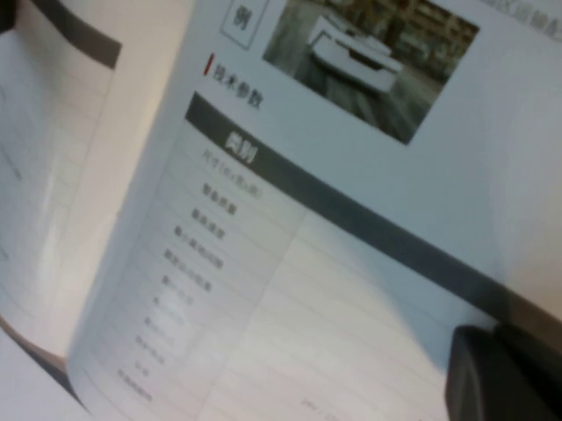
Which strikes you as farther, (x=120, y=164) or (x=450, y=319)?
(x=120, y=164)

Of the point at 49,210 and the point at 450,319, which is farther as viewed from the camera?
the point at 49,210

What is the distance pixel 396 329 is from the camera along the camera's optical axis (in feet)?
0.402

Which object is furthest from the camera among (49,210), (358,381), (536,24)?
(49,210)

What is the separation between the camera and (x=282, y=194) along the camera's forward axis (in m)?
0.129

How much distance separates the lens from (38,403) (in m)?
0.212

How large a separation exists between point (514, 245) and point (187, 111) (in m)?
0.085

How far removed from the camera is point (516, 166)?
10.5 centimetres

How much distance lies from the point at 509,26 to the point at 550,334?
61mm

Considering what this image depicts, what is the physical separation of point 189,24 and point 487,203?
84 millimetres

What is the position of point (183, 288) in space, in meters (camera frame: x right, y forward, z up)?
(-0.027, 0.149, -0.019)

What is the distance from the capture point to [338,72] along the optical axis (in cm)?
11.7

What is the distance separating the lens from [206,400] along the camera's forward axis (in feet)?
0.498

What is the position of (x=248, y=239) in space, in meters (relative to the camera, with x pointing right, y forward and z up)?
(-0.008, 0.136, -0.004)

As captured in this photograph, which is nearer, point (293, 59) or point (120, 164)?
point (293, 59)

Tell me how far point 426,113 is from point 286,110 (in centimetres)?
3.2

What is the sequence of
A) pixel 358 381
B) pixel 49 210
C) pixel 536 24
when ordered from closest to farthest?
pixel 536 24, pixel 358 381, pixel 49 210

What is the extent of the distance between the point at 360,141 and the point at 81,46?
0.083 m

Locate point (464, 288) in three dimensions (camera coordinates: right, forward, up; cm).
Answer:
(4.0, 11.5, -1.4)

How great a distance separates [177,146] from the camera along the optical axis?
0.474 feet

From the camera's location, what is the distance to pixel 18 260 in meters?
0.180

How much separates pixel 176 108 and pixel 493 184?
0.082m

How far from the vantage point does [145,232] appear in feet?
0.510
